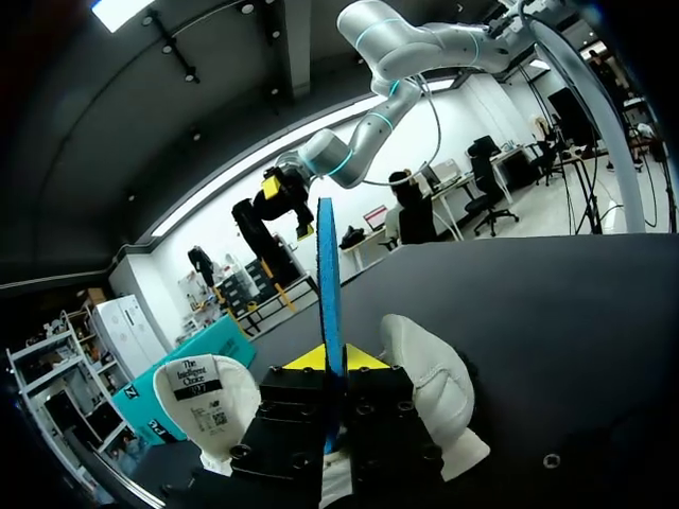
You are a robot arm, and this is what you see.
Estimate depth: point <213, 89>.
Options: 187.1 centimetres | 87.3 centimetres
187.1 centimetres
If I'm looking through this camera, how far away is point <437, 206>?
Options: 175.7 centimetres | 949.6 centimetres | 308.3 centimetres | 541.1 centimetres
308.3 centimetres
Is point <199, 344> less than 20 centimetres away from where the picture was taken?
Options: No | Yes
No
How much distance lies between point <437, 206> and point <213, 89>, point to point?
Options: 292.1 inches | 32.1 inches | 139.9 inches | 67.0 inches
139.9 inches
